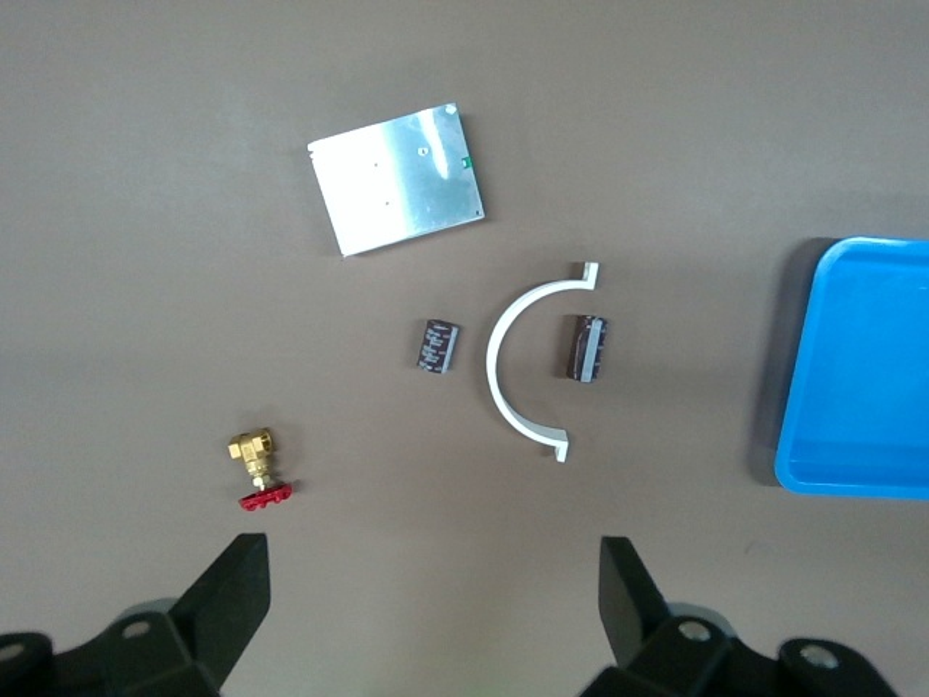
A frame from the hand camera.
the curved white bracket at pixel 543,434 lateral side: right
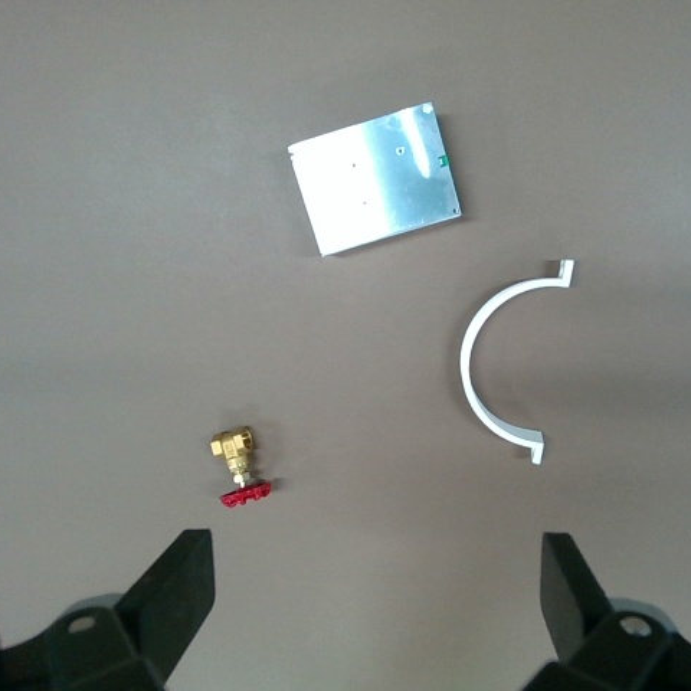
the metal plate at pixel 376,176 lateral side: left
